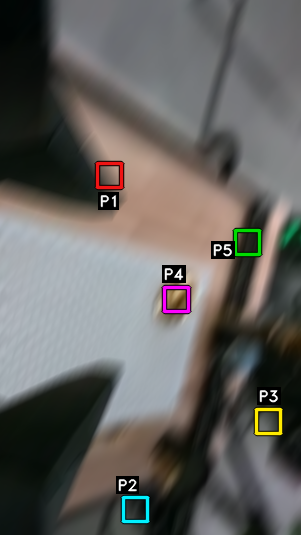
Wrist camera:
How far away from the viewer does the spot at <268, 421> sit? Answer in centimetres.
It's 272.3 centimetres away.
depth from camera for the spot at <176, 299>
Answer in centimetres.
Around 37.8 centimetres.
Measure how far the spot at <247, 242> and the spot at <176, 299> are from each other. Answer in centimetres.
Approximately 41.2 centimetres.
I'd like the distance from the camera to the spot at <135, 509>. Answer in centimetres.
It's 81.1 centimetres away.
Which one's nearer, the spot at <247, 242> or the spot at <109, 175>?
The spot at <109, 175>.
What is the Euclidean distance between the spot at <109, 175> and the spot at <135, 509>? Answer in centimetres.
Around 95.3 centimetres, point to point.
